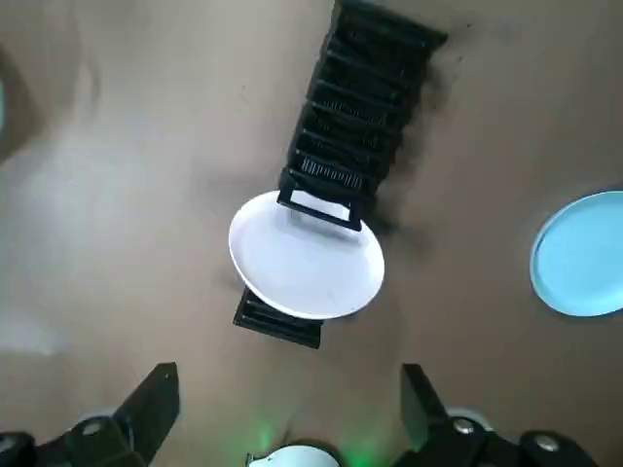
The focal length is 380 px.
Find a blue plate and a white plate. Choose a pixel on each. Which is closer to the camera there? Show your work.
Blue plate: at (582, 256), depth ≈ 52.4 cm
White plate: at (306, 258), depth ≈ 45.3 cm
Comparison: 45.3 < 52.4
Answer: white plate
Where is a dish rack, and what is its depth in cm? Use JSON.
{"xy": [355, 106], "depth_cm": 43.6}
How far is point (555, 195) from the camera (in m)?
0.499
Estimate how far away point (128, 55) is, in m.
0.455
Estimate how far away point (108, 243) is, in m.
0.539
